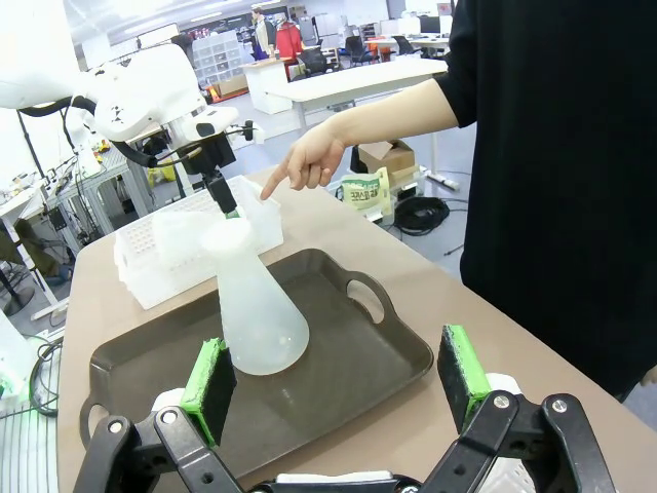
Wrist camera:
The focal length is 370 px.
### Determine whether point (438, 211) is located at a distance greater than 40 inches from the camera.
Yes

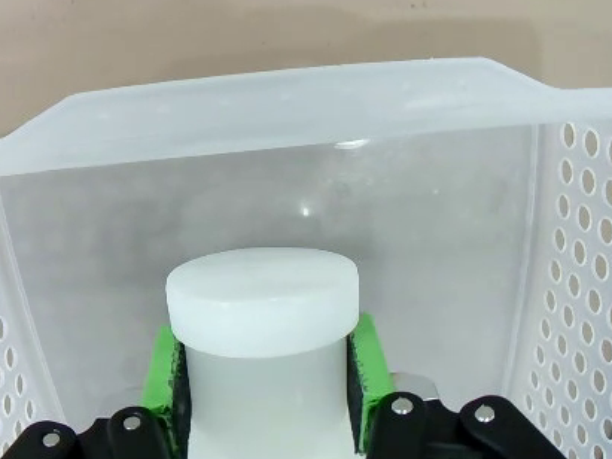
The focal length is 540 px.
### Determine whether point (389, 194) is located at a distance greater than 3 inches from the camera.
Yes

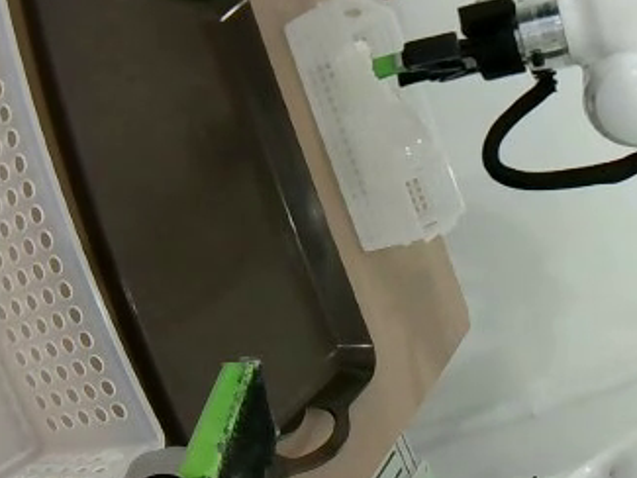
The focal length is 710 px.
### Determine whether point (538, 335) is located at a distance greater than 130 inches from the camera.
No

